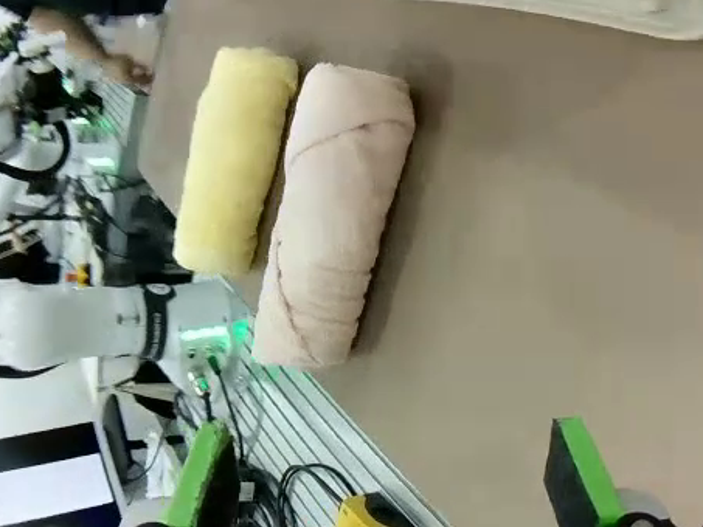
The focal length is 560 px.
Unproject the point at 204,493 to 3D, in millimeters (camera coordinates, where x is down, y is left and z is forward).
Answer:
(52, 35, 118)

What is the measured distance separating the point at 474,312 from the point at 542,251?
6.0 cm

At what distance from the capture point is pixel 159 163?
2.810 feet

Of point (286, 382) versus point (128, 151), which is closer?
point (286, 382)

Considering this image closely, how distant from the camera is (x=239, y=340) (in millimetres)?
891

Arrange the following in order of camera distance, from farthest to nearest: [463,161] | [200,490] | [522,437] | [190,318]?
[190,318], [463,161], [522,437], [200,490]

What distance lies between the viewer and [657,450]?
8.96 inches

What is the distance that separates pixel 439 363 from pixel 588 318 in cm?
11.1

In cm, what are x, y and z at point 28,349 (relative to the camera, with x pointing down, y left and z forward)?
(11.5, 46.3, 70.6)

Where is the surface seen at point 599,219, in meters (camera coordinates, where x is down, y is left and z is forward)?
(-0.023, -0.123, 0.261)

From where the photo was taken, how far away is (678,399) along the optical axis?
0.222 m

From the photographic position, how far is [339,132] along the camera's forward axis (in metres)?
0.337

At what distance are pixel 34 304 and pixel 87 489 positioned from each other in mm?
544

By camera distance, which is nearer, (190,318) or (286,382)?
(286,382)

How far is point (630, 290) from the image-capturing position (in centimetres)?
24.6

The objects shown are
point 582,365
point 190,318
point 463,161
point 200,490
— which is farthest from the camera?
point 190,318

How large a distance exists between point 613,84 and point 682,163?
5.7cm

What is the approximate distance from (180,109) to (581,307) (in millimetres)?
684

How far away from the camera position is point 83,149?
75.25 inches

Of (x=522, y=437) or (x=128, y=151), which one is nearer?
(x=522, y=437)

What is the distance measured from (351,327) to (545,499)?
0.178 meters

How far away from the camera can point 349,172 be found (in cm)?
34.4

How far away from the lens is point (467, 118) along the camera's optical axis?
0.336m
